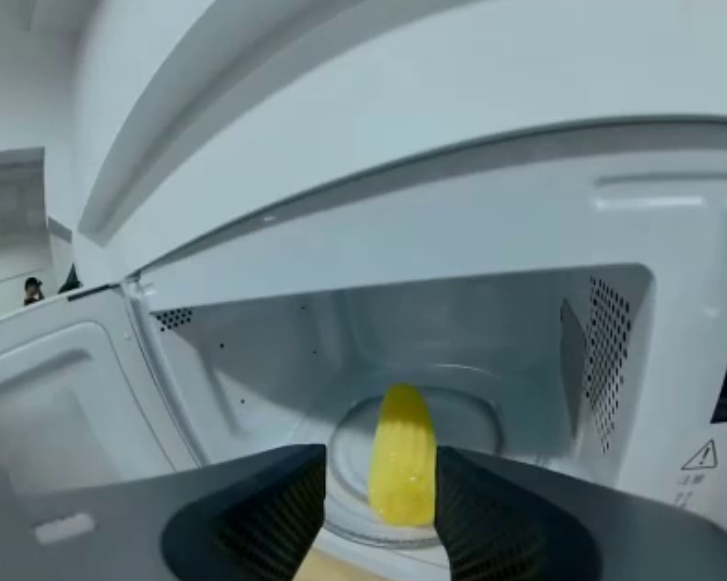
**Question:** how far away is pixel x=178, y=424 from the camera in this shot
**Answer:** ~20.2 cm.

**Question:** Check whether the distance from the camera to pixel x=480, y=211 exceeds 10 cm. (yes/no)
**Answer:** No.

**Question:** Out of pixel x=298, y=195 and pixel x=463, y=441, which is closer in?
**Answer:** Pixel x=298, y=195.

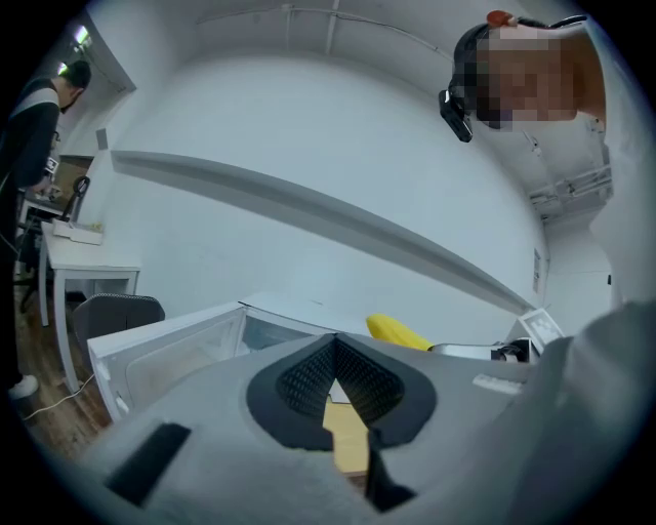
**Question:** how far away is the corn at x=397, y=330 from the camera in this shot
**Answer:** ~18.6 cm.

**Question:** Check whether the distance from the camera to pixel x=199, y=254 exceeds 30 cm. (yes/no)
**Answer:** Yes.

**Question:** Out of pixel x=218, y=345 and pixel x=237, y=206, which is closer in?
**Answer:** Pixel x=218, y=345.

